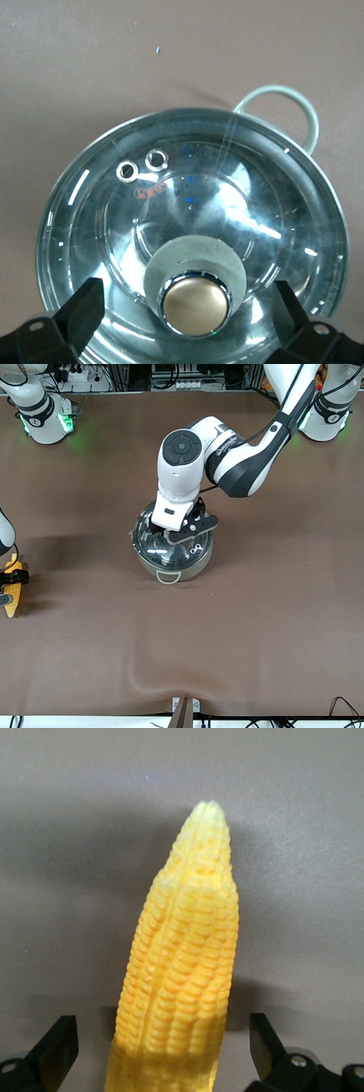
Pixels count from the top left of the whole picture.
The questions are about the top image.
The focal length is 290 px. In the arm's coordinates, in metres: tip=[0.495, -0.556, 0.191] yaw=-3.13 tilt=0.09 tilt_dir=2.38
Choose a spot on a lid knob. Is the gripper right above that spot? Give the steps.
Lid knob: at (195, 303)
Spot straight below the gripper: (188, 296)
Error right in the image ≈ 0.004 m
Error up in the image ≈ -0.004 m
Image right, in the arm's axes = (cos(yaw), sin(yaw)) = (cos(-3.13), sin(-3.13)) = (-1.000, -0.012)
Image up, in the arm's axes = (-sin(yaw), cos(yaw)) = (0.012, -1.000)
Move = error right × image right + error up × image up = 0.004 × (-1.000, -0.012) + (-0.004) × (0.012, -1.000) = (-0.004, 0.004) m
Goal = tip + move = (0.495, -0.556) + (-0.004, 0.004) = (0.491, -0.552) m
Distance to move = √((-0.004)² + 0.004²) = 0.006 m
Lined up (within 0.02 m)? 0.006 < 0.02, so yes
